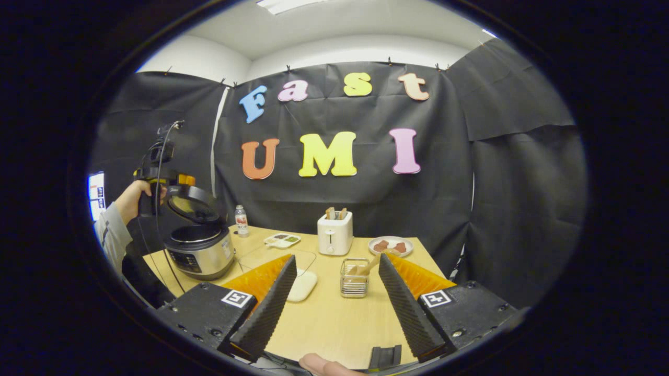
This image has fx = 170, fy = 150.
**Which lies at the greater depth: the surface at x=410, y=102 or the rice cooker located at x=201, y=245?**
The surface at x=410, y=102, I'd say.

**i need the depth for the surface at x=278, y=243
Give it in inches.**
Around 28.9 inches.

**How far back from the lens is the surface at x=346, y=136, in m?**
Around 0.976 meters.

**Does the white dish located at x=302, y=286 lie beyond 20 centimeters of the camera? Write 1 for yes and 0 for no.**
1

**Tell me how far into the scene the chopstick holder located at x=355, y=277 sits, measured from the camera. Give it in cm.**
It's roughly 37.9 centimeters from the lens.

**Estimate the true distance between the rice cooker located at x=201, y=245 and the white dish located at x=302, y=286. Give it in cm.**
The distance is about 32.4 centimeters.

